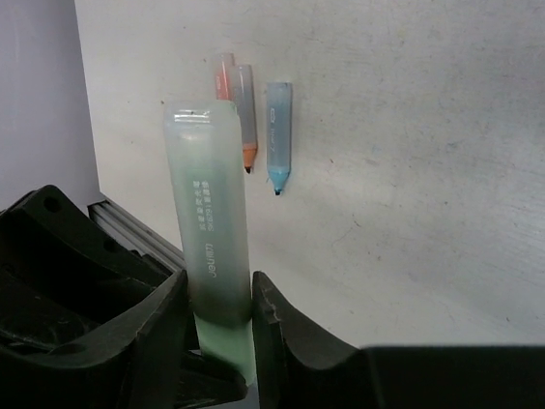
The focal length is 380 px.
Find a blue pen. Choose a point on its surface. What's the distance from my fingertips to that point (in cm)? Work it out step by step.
Where the fingertips would meet: at (220, 279), depth ≈ 14.9 cm
Blue pen: at (277, 91), depth ≈ 33.4 cm
Ahead = object depth - fingertip depth = 33.4 - 14.9 = 18.5 cm
Right of the fingertips ≈ 4.3 cm
Down from the fingertips ≈ -14.5 cm
Distance = √(ahead² + right² + down²) = √(18.5² + 4.3² + (-14.5)²) = 23.9 cm
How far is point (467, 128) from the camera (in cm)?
23.5
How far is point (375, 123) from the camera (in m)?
0.280
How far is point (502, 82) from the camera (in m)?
0.215
